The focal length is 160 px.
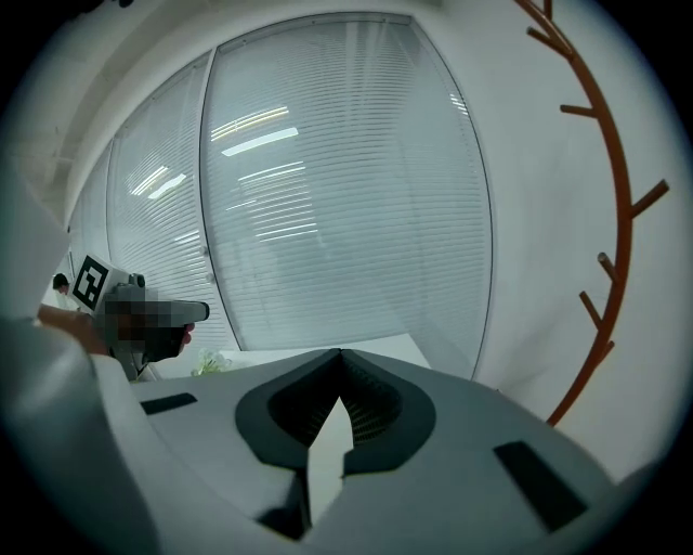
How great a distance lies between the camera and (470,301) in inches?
22.12

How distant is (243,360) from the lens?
1.767ft

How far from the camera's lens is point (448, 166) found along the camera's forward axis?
46.4cm

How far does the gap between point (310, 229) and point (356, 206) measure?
0.545 ft

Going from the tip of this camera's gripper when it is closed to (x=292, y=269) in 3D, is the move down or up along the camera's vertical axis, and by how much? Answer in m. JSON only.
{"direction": "up", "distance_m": 0.064}

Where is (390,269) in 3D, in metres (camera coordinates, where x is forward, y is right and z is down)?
(0.538, 0.151, -0.011)

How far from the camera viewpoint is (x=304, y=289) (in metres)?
0.554

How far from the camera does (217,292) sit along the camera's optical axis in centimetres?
54.1

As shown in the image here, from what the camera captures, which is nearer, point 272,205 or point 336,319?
point 272,205

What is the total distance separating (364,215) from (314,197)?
16.9 centimetres

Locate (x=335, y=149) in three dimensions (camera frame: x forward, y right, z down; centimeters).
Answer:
(46.1, -3.4, -40.4)

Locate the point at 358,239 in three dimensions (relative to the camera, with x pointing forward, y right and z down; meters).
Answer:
(0.519, 0.043, -0.109)

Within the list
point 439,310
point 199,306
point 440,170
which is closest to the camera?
point 199,306

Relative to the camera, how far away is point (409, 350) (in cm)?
49.5

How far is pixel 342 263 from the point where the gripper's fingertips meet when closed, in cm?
43.6

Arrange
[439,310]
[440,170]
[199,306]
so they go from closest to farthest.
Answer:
1. [199,306]
2. [440,170]
3. [439,310]

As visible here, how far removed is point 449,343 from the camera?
0.599 metres

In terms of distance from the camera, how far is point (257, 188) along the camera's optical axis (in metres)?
0.485

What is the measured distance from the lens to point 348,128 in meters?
0.445

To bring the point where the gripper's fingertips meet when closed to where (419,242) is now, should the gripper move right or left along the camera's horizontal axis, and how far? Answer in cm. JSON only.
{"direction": "right", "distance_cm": 25.7}

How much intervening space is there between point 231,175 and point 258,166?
0.375 feet

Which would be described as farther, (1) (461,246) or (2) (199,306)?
(1) (461,246)

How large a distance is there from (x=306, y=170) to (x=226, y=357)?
0.790 m

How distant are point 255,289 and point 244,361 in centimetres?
29.2

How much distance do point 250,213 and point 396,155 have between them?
53.2 centimetres

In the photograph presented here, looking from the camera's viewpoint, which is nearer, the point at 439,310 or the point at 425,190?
the point at 425,190

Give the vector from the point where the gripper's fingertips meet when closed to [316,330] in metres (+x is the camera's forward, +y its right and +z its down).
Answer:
(0.477, -0.100, 0.160)
